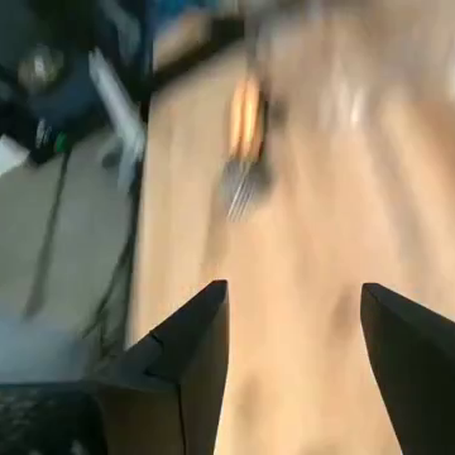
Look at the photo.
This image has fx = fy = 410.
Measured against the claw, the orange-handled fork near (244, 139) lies left.
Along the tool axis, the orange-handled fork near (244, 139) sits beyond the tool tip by 411 millimeters.
